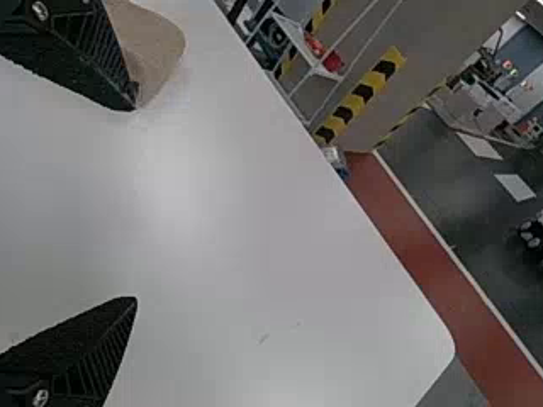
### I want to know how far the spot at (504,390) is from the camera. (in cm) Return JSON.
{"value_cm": 202.1}

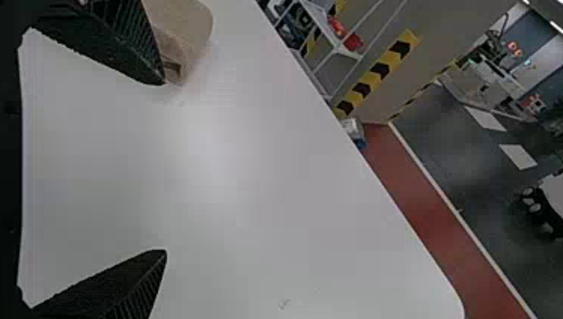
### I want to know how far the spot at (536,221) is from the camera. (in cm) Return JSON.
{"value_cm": 397.9}

